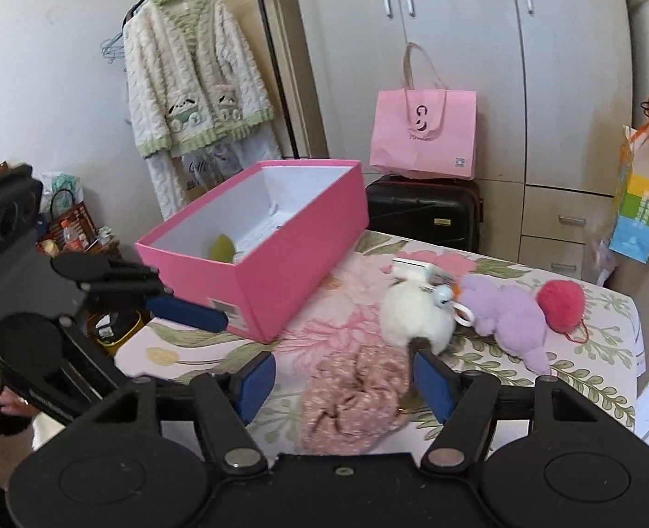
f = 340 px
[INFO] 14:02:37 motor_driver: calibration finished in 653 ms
<question>Can you tell how far point (140, 234) is from the camera?</question>
<answer>Roughly 167.1 centimeters.</answer>
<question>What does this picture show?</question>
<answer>A robot gripper with blue-tipped fingers reaches toward a table with a flowery cloth, which holds an open box, soft toys and a scrunchie, with cupboards and hanging clothes behind.</answer>
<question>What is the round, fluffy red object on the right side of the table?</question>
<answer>A red pom-pom ball</answer>
<question>What depth does the camera see point (350, 451) at?</question>
<answer>Roughly 24.5 centimeters.</answer>
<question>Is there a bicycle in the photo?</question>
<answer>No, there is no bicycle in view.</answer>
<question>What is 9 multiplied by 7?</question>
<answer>63</answer>
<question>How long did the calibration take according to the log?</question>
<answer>653 ms</answer>
